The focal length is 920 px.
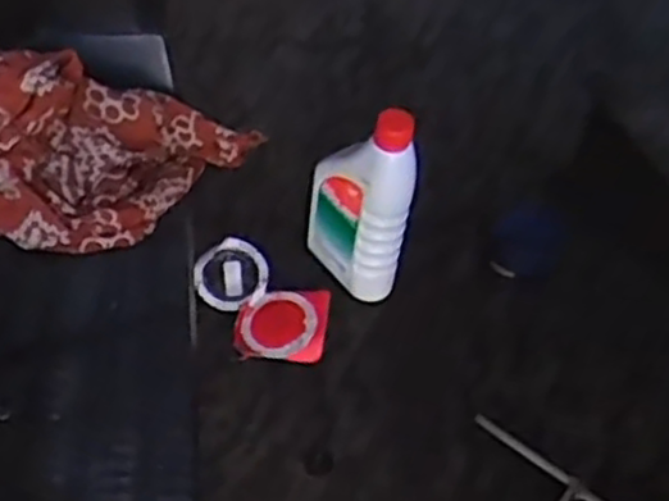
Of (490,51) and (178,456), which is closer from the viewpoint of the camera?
(178,456)

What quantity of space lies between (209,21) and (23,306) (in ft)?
2.128

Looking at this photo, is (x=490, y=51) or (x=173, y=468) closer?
(x=173, y=468)

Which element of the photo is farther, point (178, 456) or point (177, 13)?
point (177, 13)

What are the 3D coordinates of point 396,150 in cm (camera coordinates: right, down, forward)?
(4.6, -7.5, 70.2)

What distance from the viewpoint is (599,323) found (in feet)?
2.713

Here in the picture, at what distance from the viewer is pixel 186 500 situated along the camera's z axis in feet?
1.175

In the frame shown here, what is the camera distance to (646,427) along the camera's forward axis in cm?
77.1

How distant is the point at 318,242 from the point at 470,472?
24.3 cm

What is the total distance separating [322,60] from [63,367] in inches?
26.73

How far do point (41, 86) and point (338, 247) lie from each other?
36.5 centimetres

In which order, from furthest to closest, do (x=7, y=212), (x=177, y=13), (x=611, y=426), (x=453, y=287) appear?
1. (x=177, y=13)
2. (x=453, y=287)
3. (x=611, y=426)
4. (x=7, y=212)

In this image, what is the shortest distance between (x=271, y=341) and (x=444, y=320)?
15.7 cm

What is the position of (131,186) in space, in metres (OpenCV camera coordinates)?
(-0.116, -0.036, 0.521)

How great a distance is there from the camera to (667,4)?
46.85 inches

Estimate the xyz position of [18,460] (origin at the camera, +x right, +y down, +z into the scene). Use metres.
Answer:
(-0.130, 0.086, 0.370)

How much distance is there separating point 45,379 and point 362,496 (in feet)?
1.216

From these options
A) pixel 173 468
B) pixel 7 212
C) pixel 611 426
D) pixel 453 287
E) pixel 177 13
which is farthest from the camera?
pixel 177 13

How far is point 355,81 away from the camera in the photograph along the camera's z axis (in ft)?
3.352

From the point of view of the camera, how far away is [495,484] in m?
0.726

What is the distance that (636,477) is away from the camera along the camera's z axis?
0.739m

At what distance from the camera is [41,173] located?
0.496 meters

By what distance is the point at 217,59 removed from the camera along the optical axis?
101.5 cm
